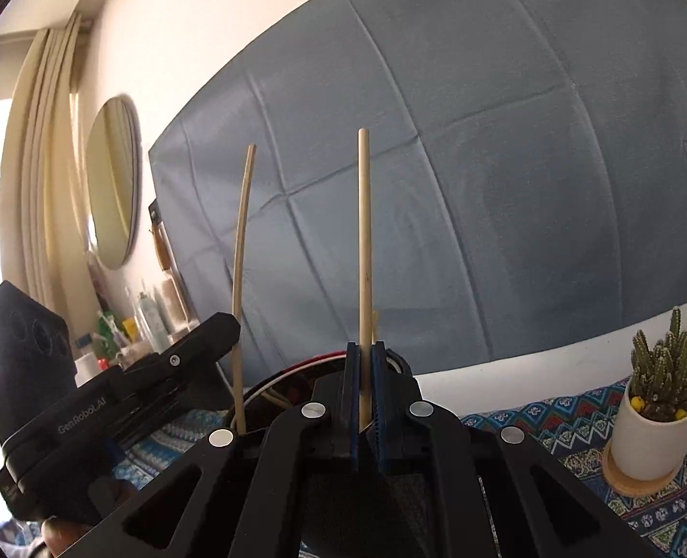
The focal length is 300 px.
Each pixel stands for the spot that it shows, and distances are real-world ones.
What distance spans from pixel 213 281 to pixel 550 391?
2.054ft

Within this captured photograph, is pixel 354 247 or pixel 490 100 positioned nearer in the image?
pixel 490 100

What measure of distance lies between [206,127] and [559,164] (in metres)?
0.575

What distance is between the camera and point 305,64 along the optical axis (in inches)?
13.99

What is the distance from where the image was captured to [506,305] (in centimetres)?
32.9

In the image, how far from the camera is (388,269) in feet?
1.273

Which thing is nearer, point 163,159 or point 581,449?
point 581,449

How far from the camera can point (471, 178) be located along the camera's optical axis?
307 millimetres

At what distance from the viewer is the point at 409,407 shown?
0.265ft

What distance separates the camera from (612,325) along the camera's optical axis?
26.4 cm

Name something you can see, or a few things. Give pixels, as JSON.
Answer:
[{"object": "chopstick", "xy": [363, 227]}, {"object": "potted cactus", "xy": [660, 391]}]

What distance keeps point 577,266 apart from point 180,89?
0.785 m

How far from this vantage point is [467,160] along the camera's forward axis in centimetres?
30.3

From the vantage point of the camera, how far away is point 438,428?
0.070 meters

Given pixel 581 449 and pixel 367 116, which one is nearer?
pixel 581 449

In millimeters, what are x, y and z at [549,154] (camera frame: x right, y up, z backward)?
(230, 141, -254)

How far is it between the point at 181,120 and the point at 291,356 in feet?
1.779

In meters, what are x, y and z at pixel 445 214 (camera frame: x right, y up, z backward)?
(0.121, 0.077, -0.334)
